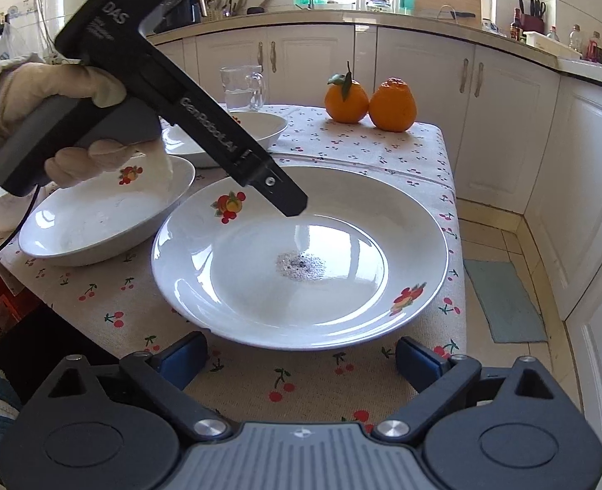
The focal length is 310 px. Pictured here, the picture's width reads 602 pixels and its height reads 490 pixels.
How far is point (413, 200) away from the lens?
0.213 m

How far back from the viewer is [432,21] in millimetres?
829

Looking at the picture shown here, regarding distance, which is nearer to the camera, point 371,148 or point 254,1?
point 371,148

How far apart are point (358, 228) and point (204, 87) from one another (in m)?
1.434

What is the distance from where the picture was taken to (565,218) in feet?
2.474

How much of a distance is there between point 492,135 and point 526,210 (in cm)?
37.4

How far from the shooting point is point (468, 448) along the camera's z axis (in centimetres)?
4.2

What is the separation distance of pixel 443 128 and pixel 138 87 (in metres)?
1.228

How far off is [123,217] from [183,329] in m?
0.155

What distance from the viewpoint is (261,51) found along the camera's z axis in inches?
45.35

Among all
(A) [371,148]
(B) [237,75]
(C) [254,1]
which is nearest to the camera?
(A) [371,148]

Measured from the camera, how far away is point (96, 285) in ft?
0.621

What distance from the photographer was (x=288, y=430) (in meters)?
0.052

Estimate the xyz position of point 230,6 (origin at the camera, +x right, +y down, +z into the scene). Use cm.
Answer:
(-40.4, -139.8, 138.0)

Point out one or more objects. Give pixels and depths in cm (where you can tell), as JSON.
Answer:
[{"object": "glass mug", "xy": [243, 88]}, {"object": "small worktop", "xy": [396, 155], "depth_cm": 39.0}]

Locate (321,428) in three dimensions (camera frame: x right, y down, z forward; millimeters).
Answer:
(4, 35, 53)

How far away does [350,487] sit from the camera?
37mm
